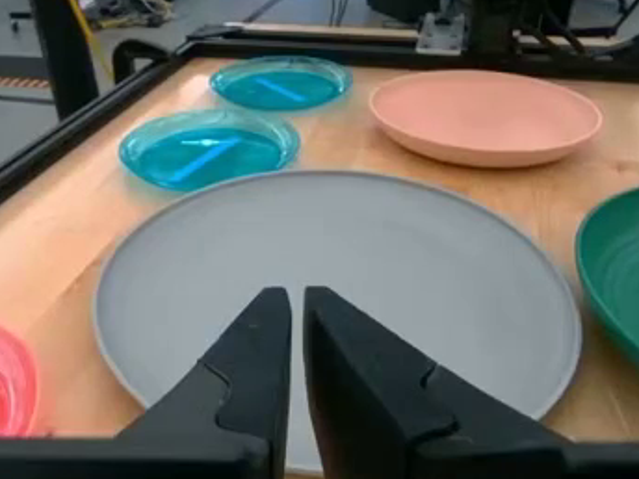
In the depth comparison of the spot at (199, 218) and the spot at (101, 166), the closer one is the spot at (199, 218).
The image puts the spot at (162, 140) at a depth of 543 mm.
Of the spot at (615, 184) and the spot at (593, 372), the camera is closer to the spot at (593, 372).
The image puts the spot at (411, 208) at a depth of 436 mm.
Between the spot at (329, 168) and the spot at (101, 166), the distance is 199 mm.
